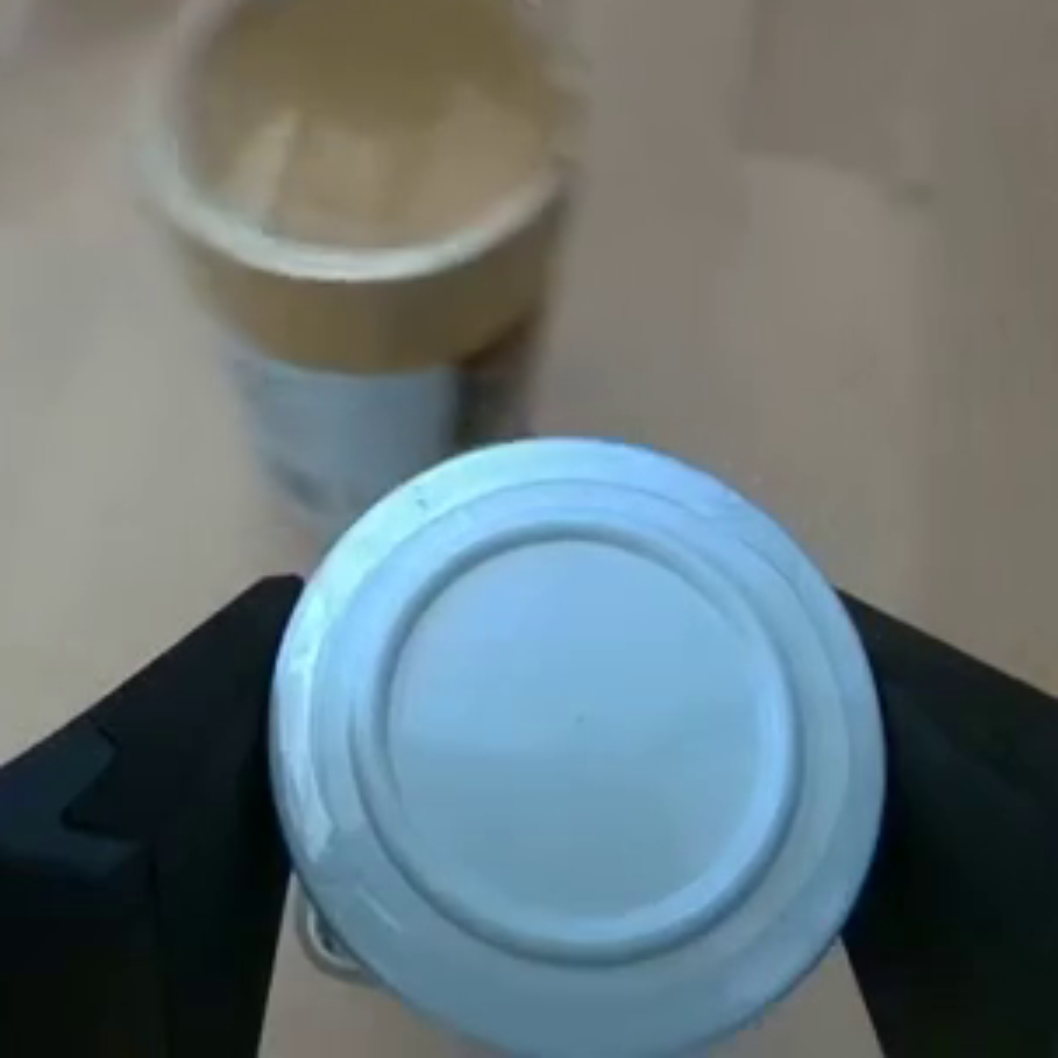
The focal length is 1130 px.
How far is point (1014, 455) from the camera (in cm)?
25.0
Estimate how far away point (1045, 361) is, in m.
0.260
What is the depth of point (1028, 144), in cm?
28.6
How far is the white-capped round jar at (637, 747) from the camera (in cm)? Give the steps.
Real span ≈ 4.3 cm
Endpoints: (274, 747), (881, 747)
Span in the image = 881 - 274 = 607 px
Distance from the camera = focal length × real span / span in the image = 1130 × 4.3 / 607 = 8.0 cm
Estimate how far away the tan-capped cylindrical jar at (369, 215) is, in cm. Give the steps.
Real span ≈ 5.5 cm
Endpoints: (198, 288), (574, 128)
Span in the image = √((574 - 198)² + (288 - 128)²) = 409 px
Distance from the camera = focal length × real span / span in the image = 1130 × 5.5 / 409 = 15.2 cm
